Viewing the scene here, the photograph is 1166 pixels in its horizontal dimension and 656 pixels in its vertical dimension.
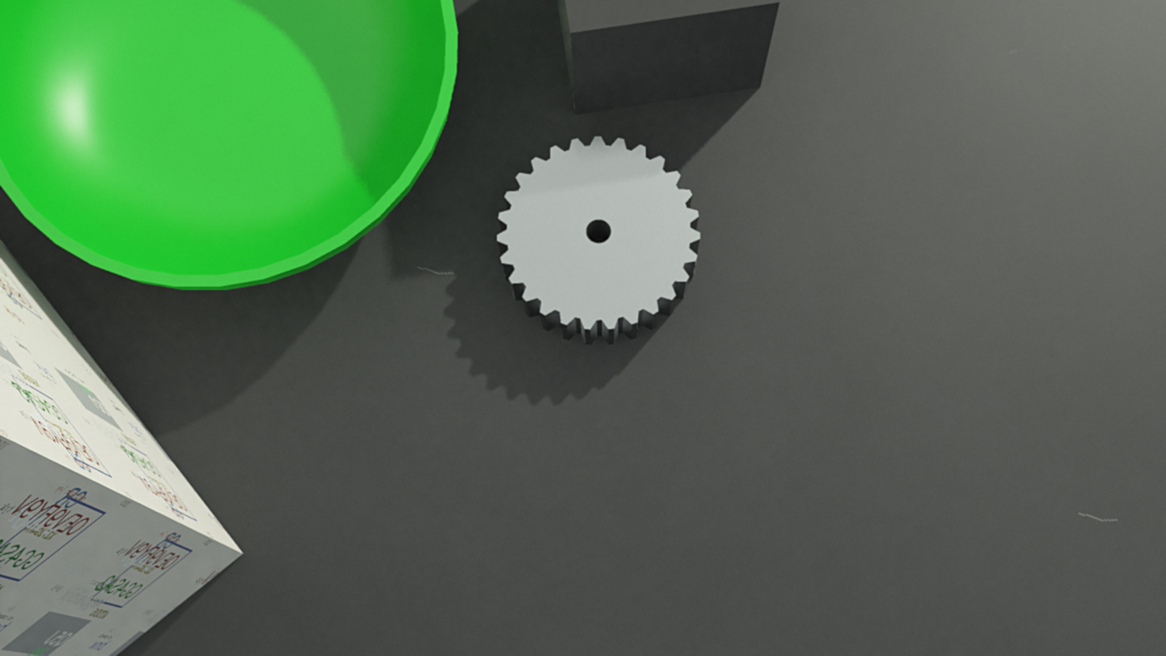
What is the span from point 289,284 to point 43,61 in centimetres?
9.1

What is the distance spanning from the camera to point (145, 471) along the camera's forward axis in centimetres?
35.7

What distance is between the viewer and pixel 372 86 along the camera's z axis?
1.426 feet

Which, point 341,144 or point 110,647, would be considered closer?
point 110,647

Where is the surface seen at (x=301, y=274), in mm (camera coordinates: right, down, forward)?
(-77, -15, 427)

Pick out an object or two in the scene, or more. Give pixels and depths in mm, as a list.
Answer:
- gear (585,213): 412 mm

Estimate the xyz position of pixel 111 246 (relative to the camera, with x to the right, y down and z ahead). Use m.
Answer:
(-0.124, -0.022, 0.409)

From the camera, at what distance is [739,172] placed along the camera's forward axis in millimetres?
432

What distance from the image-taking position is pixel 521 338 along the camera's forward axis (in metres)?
0.421

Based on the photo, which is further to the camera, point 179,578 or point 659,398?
point 659,398

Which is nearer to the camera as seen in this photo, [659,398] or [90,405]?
[90,405]

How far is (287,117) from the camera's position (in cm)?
43.4

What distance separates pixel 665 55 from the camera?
40.7 cm

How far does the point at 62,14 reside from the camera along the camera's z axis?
43.0cm

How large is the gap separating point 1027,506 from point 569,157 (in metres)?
0.152

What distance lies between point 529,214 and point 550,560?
0.299 feet

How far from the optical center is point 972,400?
0.414 metres

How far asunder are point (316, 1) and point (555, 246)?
104 mm
